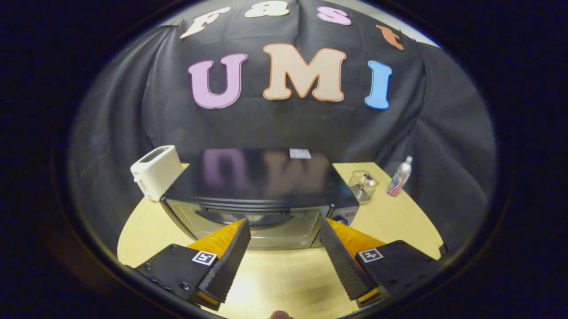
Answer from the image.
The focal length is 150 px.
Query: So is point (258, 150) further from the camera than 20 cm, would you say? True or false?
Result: true
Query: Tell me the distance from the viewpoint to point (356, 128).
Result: ~64.5 cm
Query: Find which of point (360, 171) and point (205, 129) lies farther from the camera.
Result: point (205, 129)
